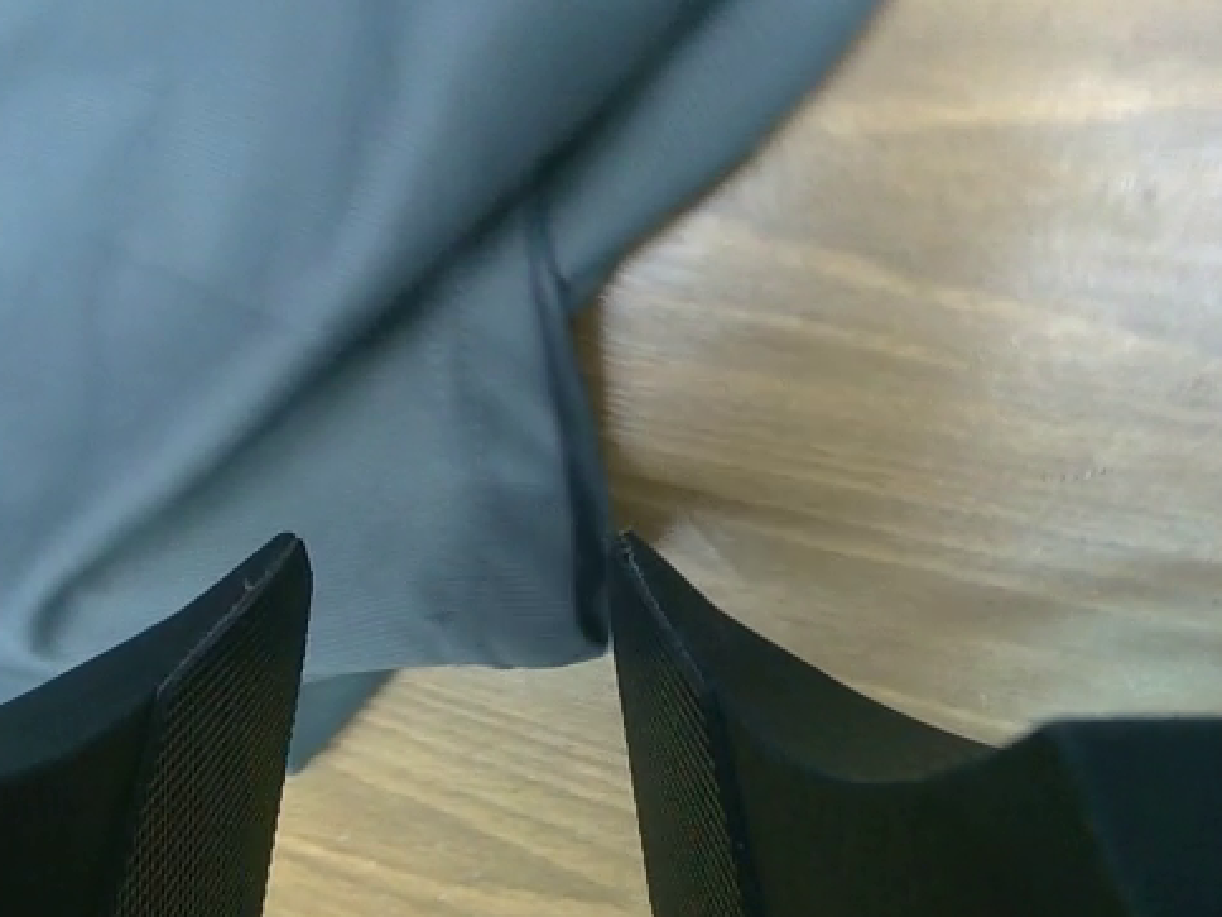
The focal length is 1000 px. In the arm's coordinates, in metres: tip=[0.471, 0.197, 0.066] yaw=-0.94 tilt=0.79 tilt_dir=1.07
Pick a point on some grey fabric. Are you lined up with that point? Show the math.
Grey fabric: pixel (165, 178)
Spot straight below the gripper: (536, 501)
Error right in the picture ≈ -0.077 m
Error up in the picture ≈ 0.060 m
Picture right, in the arm's axes = (cos(yaw), sin(yaw)) = (cos(-0.94), sin(-0.94)) = (0.590, -0.808)
Picture up, in the arm's axes = (-sin(yaw), cos(yaw)) = (0.808, 0.590)
Move = error right · picture right + error up · picture up = -0.077 · (0.590, -0.808) + 0.060 · (0.808, 0.590) = (0.003, 0.098) m
New position = tip + move = (0.471, 0.197) + (0.003, 0.098) = (0.474, 0.295) m
Length of the move = √(0.003² + 0.098²) = 0.098 m
Lined up (within 0.02 m)? 0.098 ≥ 0.02, so no
